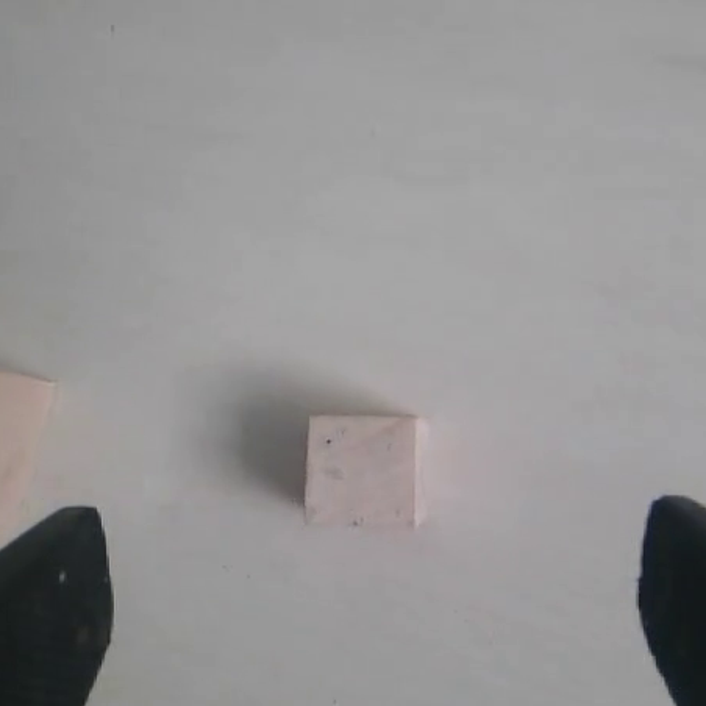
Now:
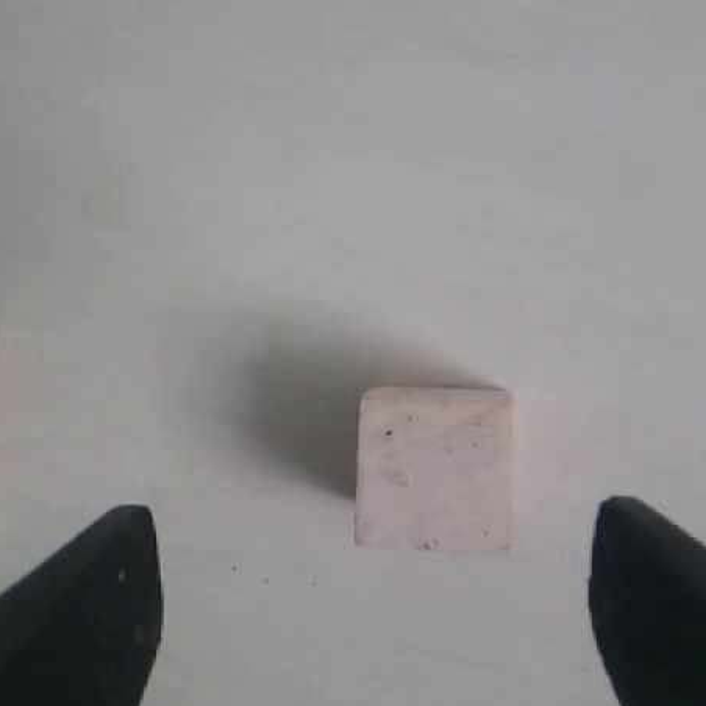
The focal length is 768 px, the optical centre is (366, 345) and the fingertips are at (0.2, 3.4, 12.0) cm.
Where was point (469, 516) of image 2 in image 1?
[385, 499]
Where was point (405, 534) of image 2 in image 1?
[339, 515]
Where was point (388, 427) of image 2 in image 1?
[328, 437]
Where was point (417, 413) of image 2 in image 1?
[349, 426]
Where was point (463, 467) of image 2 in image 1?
[381, 464]
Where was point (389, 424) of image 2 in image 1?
[329, 434]
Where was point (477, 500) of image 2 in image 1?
[390, 488]
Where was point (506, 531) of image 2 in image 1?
[411, 510]
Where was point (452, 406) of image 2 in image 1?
[374, 421]
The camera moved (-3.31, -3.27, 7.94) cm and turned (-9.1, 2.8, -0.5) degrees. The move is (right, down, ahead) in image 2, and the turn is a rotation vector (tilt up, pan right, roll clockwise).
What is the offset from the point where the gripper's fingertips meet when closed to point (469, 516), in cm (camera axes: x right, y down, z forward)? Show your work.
Same point in image 1: (385, 499)
Lens distortion: small
With the camera's turn undone = (385, 499) rotated by (9.1, -2.8, 0.5) degrees = (347, 375)
Disparity in y = 375 - 516 = -141 px
Pixels from centre = 375 - 345 = 30 px
Depth = (focal length · move down - pixels from centre · move ahead) / disparity = (768 · (-3.27) - 30 · 7.94) / (-141) = (-2511.36 - 238.2) / (-141) = -2749.56 / (-141) = 19.5 cm
Right of the camera = (x - centre x) · depth / focal length = (469 - 366) · 19.5 / 768 = 2.6 cm
Down from the camera = (y - centre y) · depth / focal length = (516 - 345) · 19.5 / 768 = 4.3 cm
From the fingertips = (right, down, depth) - fingertips = (2.6, 4.3, 19.5) - (0.2, 3.4, 12.0) = (2.4, 0.9, 7.5) cm
Is that point where the fingertips would close? no
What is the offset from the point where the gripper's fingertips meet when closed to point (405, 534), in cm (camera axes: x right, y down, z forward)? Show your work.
Same point in image 1: (339, 515)
Lens distortion: small
With the camera's turn undone = (339, 515) rotated by (9.1, -2.8, 0.5) degrees = (301, 390)
Disparity in y = 390 - 534 = -144 px
Pixels from centre = 390 - 345 = 45 px
Depth = (focal length · move down - pixels from centre · move ahead) / disparity = (768 · (-3.27) - 45 · 7.94) / (-144) = (-2511.36 - 357.3) / (-144) = -2868.66 / (-144) = 19.9 cm
Right of the camera = (x - centre x) · depth / focal length = (405 - 366) · 19.9 / 768 = 1.0 cm
Down from the camera = (y - centre y) · depth / focal length = (534 - 345) · 19.9 / 768 = 4.9 cm
From the fingertips = (right, down, depth) - fingertips = (1.0, 4.9, 19.9) - (0.2, 3.4, 12.0) = (0.8, 1.5, 7.9) cm
Is that point where the fingertips would close? no
